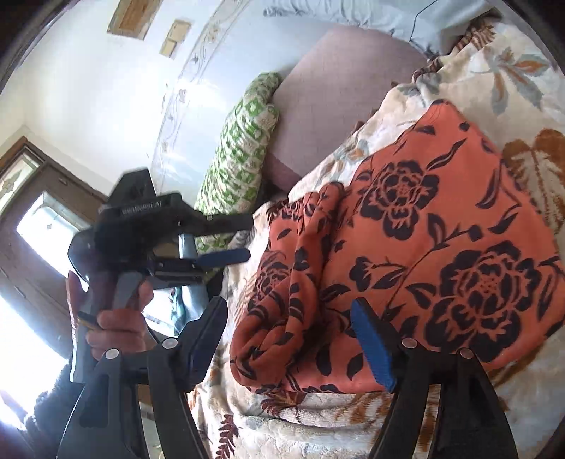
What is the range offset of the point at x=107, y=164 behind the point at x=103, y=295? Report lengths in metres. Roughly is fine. 0.81
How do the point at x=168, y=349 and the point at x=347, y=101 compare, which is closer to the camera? point at x=168, y=349
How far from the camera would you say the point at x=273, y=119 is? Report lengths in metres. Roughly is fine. 0.43
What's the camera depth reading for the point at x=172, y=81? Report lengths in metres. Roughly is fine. 0.60
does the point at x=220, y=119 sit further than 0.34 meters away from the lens yes
